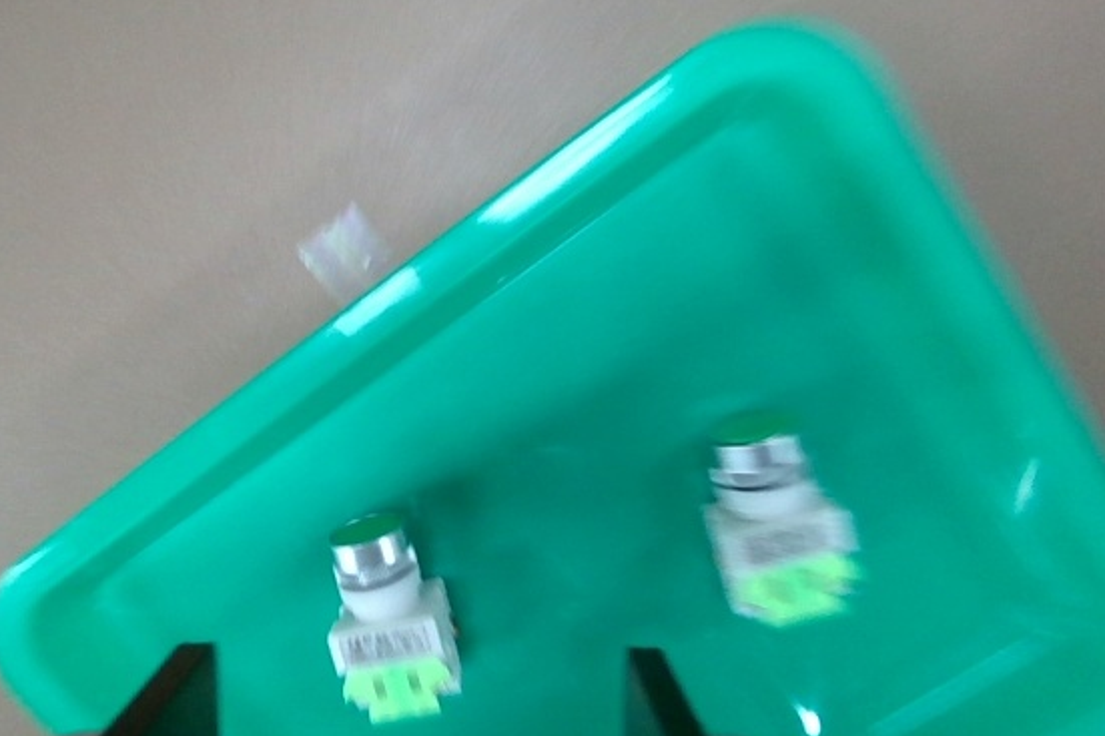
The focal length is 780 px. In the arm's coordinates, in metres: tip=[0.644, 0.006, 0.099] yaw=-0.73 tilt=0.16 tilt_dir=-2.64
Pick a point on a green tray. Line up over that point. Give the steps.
Green tray: pixel (626, 289)
Where the gripper would land: (458, 481)
Error right in the picture ≈ 0.056 m
Error up in the picture ≈ 0.066 m
Picture right, in the arm's axes = (cos(yaw), sin(yaw)) = (cos(-0.73), sin(-0.73)) = (0.745, -0.667)
Picture up, in the arm's axes = (-sin(yaw), cos(yaw)) = (0.667, 0.745)
Move = error right × picture right + error up × picture up = 0.056 × (0.745, -0.667) + 0.066 × (0.667, 0.745) = (0.086, 0.012) m
New position = tip + move = (0.644, 0.006) + (0.086, 0.012) = (0.730, 0.018) m
Length of the move = √(0.086² + 0.012²) = 0.087 m
Lined up to begin with (within 0.02 m)? 0.087 ≥ 0.02, so no
